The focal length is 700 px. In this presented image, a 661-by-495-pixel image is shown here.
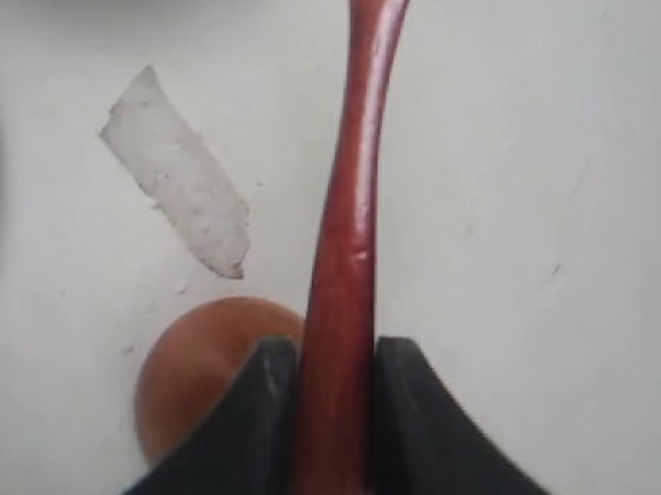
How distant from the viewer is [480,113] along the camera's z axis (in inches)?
13.94

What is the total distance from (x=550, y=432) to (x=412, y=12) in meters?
0.28

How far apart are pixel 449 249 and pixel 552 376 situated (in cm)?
13.3

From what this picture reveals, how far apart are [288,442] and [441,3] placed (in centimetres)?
27.0

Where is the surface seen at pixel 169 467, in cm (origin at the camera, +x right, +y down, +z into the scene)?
(-1.8, 2.4, 8.0)

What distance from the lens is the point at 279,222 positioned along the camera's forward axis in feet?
0.98

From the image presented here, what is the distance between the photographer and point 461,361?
0.39 metres

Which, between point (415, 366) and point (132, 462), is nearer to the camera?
point (415, 366)

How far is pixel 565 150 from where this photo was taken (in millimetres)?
400

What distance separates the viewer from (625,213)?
448mm

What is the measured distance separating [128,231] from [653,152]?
13.59 inches

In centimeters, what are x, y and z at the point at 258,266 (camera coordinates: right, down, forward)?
(-3.0, 0.8, 29.6)

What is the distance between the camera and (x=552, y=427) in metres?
0.45

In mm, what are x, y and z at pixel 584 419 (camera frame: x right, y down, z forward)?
(166, 112, 470)

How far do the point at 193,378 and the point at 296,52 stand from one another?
0.14m

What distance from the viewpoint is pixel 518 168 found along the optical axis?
14.96 inches

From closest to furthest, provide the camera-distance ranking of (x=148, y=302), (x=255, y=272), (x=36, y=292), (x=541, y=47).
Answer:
1. (x=36, y=292)
2. (x=148, y=302)
3. (x=255, y=272)
4. (x=541, y=47)

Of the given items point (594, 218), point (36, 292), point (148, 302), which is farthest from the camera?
point (594, 218)

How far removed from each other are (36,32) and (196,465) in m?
0.20

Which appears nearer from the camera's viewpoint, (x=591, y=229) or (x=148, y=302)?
(x=148, y=302)

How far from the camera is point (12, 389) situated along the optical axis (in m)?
0.25

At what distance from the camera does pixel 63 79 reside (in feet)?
0.78

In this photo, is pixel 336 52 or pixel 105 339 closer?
pixel 105 339
